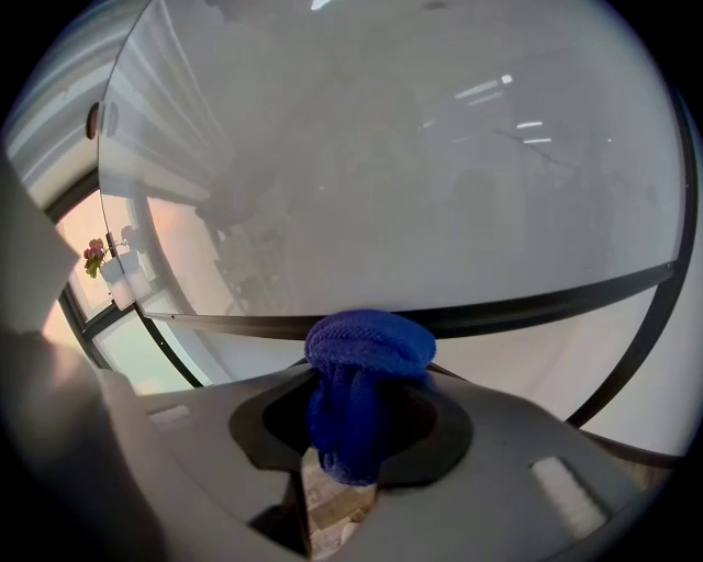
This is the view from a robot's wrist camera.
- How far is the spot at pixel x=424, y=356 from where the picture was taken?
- About 3.1 in
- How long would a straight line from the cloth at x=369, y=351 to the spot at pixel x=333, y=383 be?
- About 1.1 in
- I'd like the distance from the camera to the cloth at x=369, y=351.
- About 3.0 in
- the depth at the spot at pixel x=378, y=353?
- About 3.0 in
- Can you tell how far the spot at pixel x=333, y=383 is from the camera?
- About 3.1 in
